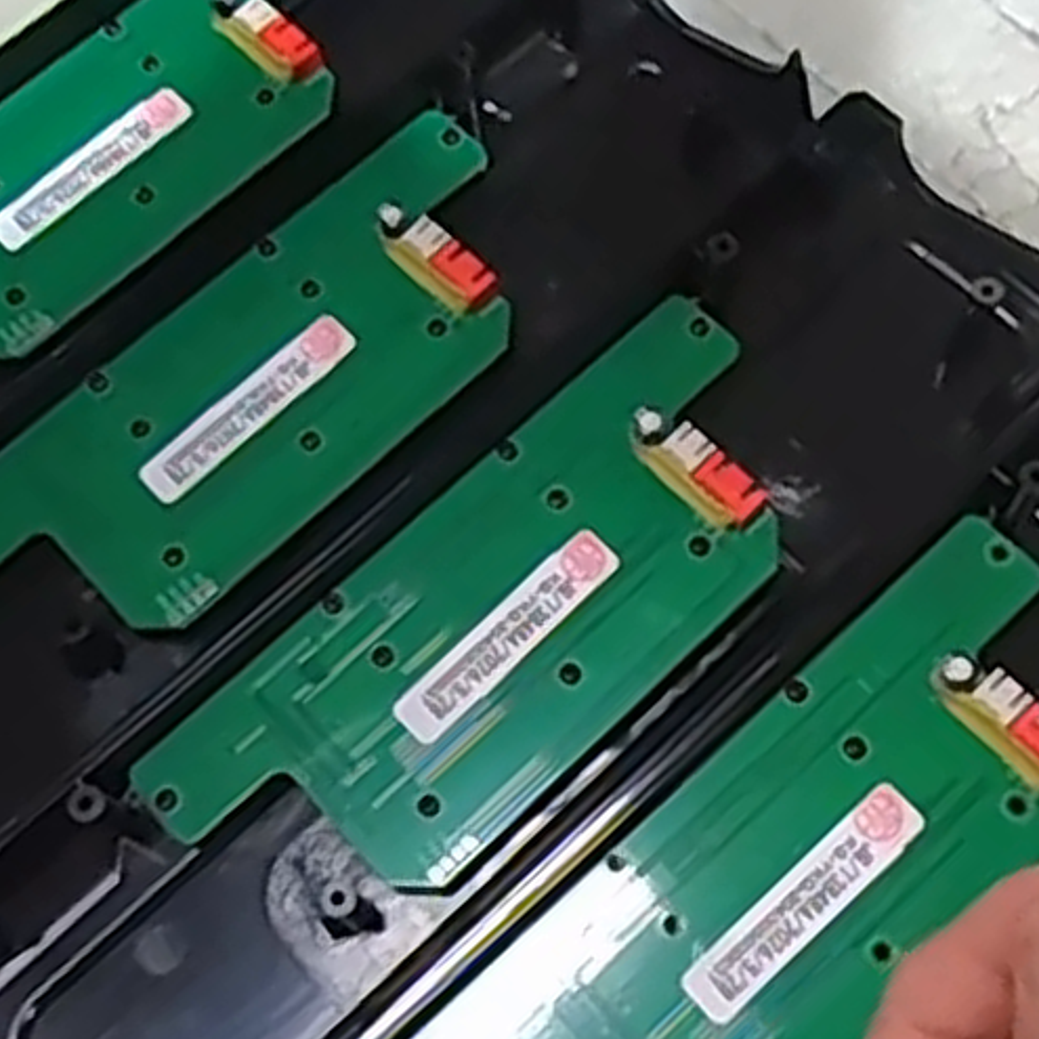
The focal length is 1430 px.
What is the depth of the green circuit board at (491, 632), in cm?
25.8
